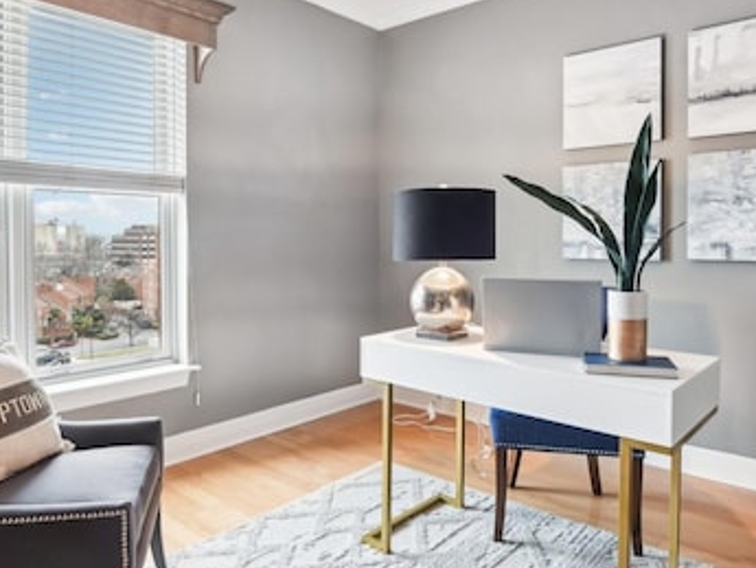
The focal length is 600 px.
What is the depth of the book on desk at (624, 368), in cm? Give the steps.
Endpoints: (583, 364), (677, 367)
Real size ~ 24.5 cm
Apparent size = sqrt((677 - 583)**2 + (367 - 364)**2) = 94 px
Depth = focal length * real size / apparent size = 600 * 24.5 / 94 = 156.4 cm
